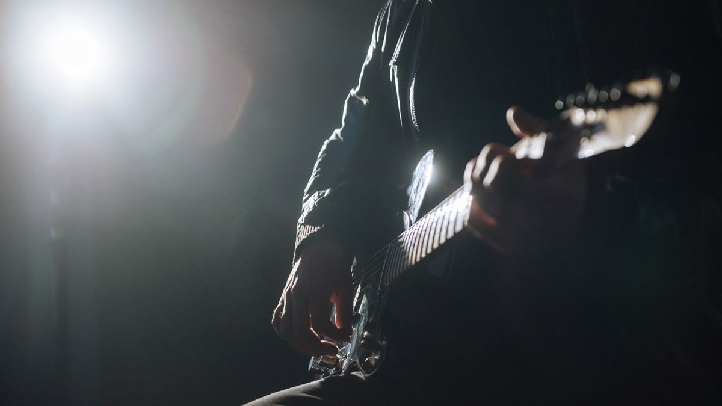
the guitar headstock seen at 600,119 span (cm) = 20
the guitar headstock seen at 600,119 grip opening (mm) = 74
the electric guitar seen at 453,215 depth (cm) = 92
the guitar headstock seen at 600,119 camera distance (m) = 0.72
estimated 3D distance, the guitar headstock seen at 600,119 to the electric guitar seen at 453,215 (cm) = 27
